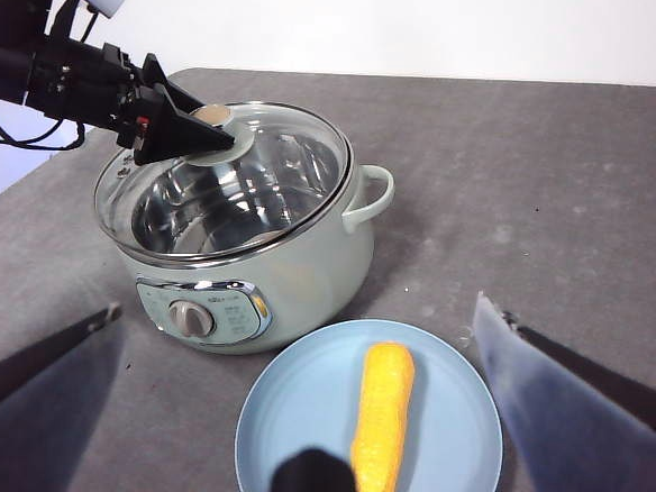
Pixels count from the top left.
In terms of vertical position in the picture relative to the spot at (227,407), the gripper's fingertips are further up.
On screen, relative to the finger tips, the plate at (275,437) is lower.
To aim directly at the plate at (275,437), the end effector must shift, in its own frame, down.
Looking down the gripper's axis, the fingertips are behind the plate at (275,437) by 20.4 centimetres.
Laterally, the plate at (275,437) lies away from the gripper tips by 2.3 centimetres left.
